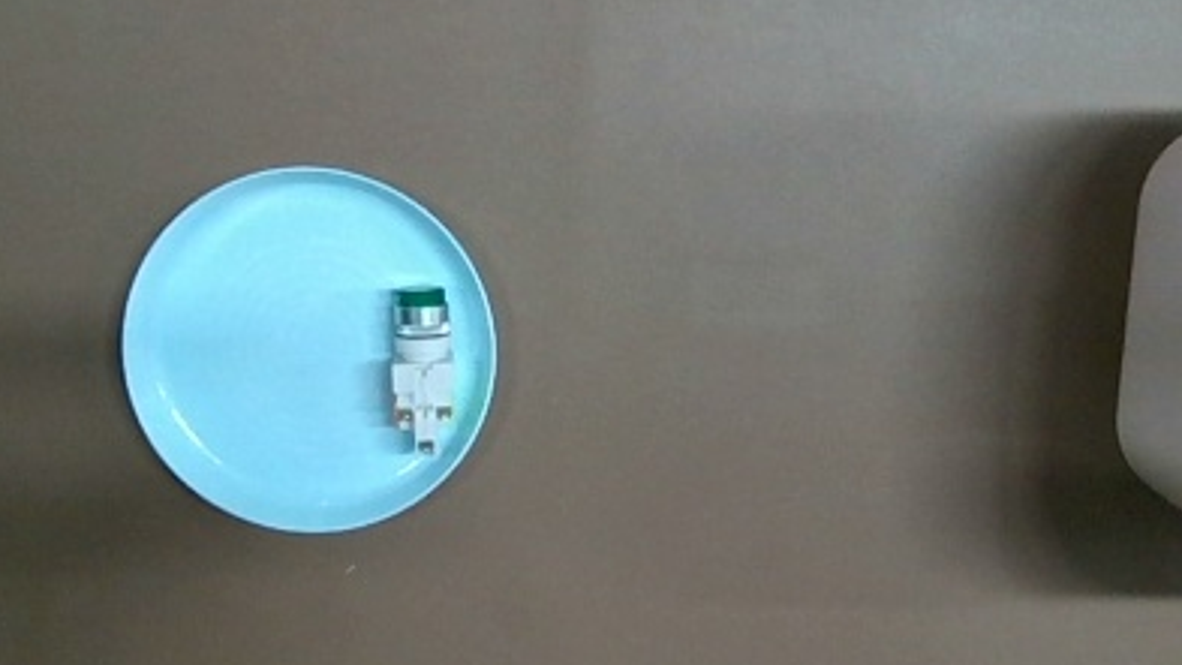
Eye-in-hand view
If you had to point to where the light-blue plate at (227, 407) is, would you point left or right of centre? Left
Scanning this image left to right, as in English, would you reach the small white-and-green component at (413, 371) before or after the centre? Before
